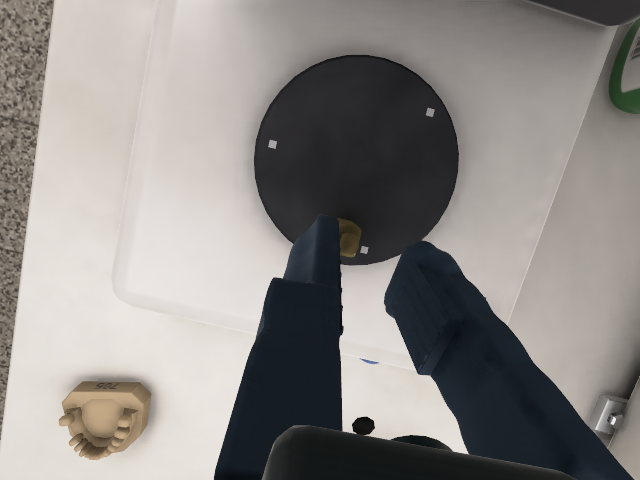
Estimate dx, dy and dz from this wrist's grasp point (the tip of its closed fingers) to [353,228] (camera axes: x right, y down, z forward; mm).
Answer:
(11, -10, 14)

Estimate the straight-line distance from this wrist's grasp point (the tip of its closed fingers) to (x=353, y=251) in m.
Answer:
0.01

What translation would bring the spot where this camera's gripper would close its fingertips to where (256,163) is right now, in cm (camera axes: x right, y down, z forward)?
(-4.2, -4.8, 3.8)

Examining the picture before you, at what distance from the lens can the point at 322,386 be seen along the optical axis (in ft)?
0.21

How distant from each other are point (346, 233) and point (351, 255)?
14 millimetres

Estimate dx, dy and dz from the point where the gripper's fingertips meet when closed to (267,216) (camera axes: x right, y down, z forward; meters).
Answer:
(-0.039, -0.019, 0.057)

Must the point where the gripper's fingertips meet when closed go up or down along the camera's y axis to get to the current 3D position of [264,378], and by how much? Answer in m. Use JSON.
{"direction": "down", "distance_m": 0.023}

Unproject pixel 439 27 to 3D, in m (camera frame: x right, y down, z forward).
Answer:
(0.070, -0.124, 0.193)

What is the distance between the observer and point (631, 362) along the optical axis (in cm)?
32.4

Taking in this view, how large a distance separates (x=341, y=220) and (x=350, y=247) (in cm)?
3.3

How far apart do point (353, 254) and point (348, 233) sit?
14mm

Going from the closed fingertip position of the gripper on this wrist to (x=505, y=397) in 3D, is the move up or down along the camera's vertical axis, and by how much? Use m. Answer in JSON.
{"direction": "down", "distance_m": 0.036}

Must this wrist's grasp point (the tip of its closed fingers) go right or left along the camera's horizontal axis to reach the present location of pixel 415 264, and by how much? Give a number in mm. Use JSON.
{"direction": "right", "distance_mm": 32}

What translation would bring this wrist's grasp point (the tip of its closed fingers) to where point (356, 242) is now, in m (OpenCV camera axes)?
(0.011, -0.003, 0.002)

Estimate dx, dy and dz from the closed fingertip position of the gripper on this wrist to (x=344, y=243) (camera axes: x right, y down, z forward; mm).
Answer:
(6, -3, 2)

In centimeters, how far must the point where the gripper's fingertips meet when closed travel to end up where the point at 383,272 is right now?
7.7

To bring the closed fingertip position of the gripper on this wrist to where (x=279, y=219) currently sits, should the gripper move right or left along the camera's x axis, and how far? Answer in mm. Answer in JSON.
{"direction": "left", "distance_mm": 29}

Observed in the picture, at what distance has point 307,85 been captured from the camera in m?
0.18

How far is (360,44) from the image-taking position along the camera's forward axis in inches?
7.59

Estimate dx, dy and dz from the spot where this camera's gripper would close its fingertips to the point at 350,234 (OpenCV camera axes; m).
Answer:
(0.009, -0.007, 0.006)
